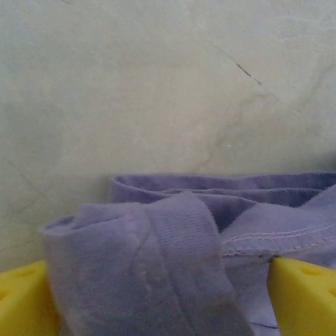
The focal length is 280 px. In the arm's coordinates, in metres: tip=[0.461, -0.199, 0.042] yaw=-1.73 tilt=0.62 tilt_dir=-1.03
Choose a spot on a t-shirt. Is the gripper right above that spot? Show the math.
T-shirt: pixel (148, 266)
Going straight down, the gripper lands at: (167, 273)
Gap right in the image ≈ -0.016 m
Gap up in the image ≈ 0.014 m
Image right, in the arm's axes = (cos(yaw), sin(yaw)) = (cos(-1.73), sin(-1.73)) = (-0.159, -0.987)
Image up, in the arm's axes = (-sin(yaw), cos(yaw)) = (0.987, -0.159)
Move = gap right × image right + gap up × image up = -0.016 × (-0.159, -0.987) + 0.014 × (0.987, -0.159) = (0.016, 0.014) m
Target = tip + move = (0.461, -0.199) + (0.016, 0.014) = (0.477, -0.185) m
Distance to move = √(0.016² + 0.014²) = 0.021 m
Lined up (within 0.02 m)? 0.021 ≥ 0.02, so no
